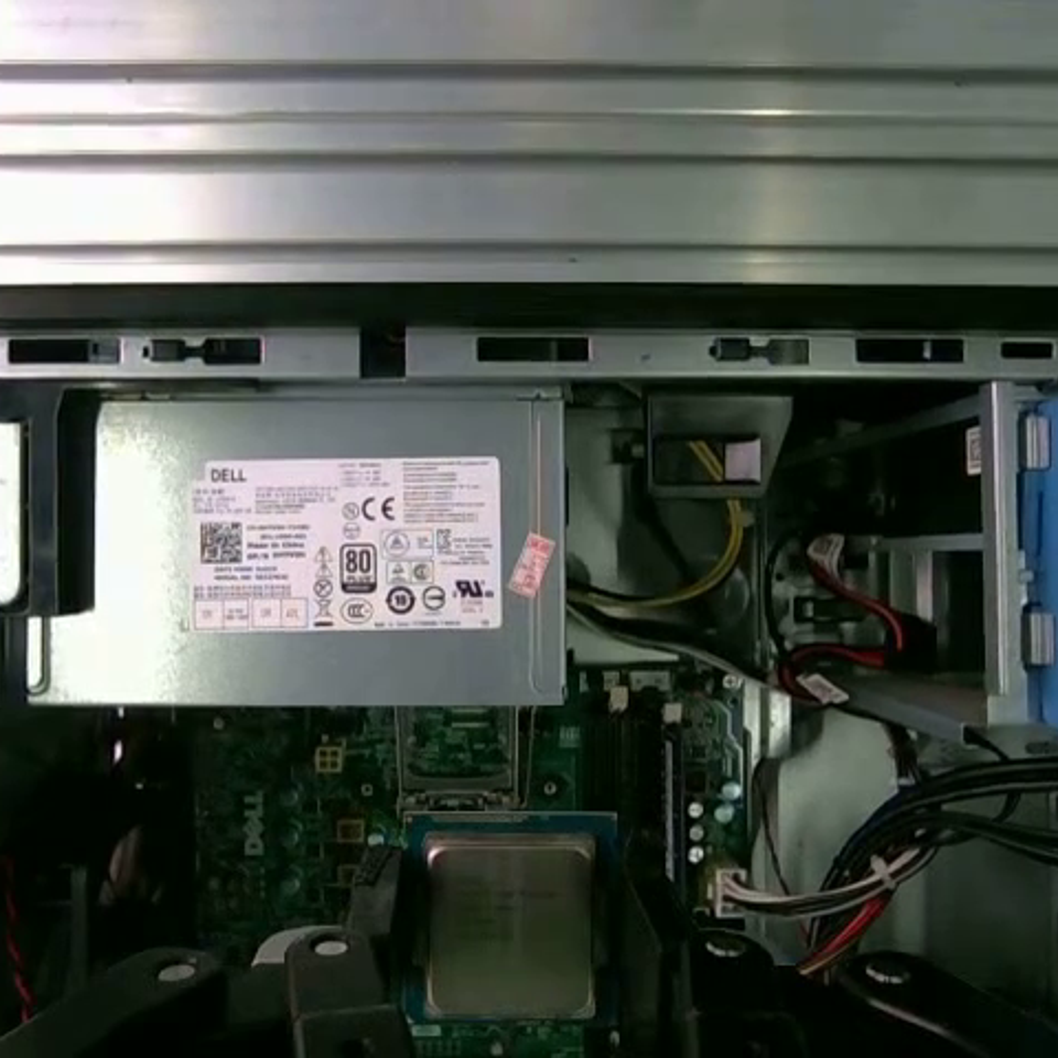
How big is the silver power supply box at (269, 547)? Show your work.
Actual size: about 11.6 cm
Edge pixels: (93, 547), (560, 547)
Size in the image = 560 - 93 = 467 px
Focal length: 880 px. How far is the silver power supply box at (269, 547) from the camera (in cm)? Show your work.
Distance from the camera = focal length * actual size / size in the image = 880 * 11.6 / 467 = 21.9 cm
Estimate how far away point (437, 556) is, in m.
0.218
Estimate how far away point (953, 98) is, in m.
0.383
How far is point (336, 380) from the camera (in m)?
0.212
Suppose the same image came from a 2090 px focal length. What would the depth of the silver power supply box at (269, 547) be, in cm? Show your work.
Distance from the camera = focal length * actual size / size in the image = 2090 * 11.6 / 467 = 51.9 cm
